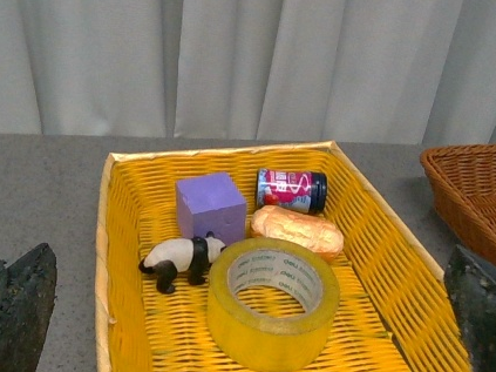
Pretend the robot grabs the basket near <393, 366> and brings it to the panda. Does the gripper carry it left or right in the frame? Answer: left
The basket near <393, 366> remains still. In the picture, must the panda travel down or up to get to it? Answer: down
